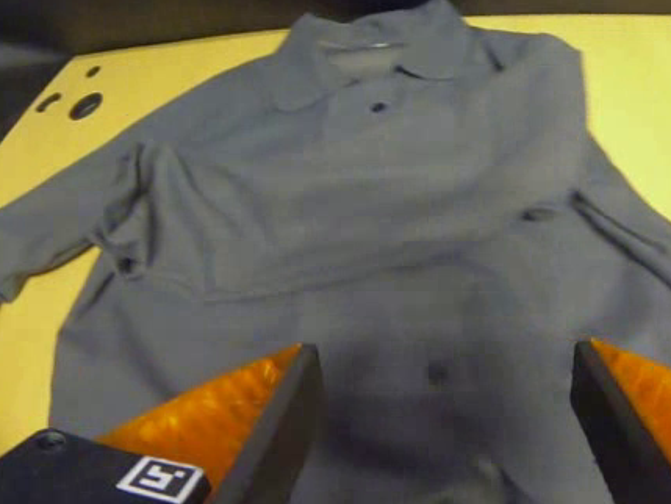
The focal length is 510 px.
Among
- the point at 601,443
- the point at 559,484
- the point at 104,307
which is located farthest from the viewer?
the point at 104,307

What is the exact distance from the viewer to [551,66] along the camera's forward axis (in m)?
0.388

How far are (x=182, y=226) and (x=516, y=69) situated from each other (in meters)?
0.332

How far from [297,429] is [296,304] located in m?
0.217

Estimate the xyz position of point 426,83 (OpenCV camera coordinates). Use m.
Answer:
(0.084, -0.180, 0.443)

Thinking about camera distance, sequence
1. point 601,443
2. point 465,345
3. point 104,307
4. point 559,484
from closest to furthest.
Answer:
point 601,443, point 559,484, point 465,345, point 104,307

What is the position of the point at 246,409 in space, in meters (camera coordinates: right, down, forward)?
(-0.024, 0.047, 0.123)

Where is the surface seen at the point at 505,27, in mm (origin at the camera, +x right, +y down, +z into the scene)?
(181, -273, 467)

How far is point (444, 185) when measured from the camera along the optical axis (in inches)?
14.31

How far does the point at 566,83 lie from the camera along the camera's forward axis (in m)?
0.375

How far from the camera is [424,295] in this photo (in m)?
0.327

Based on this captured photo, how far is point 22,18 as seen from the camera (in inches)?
23.15

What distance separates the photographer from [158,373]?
1.122 feet

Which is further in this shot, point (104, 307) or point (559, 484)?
point (104, 307)

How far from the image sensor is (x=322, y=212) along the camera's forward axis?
0.377 meters

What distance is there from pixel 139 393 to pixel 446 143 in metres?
0.327

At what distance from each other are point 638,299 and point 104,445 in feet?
0.995

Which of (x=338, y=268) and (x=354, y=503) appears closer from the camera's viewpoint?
(x=354, y=503)

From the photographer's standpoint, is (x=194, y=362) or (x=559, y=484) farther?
(x=194, y=362)

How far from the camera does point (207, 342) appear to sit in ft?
1.145

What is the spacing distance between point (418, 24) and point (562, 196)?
296mm

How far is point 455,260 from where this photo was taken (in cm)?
33.6

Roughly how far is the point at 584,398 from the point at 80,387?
35.2 centimetres
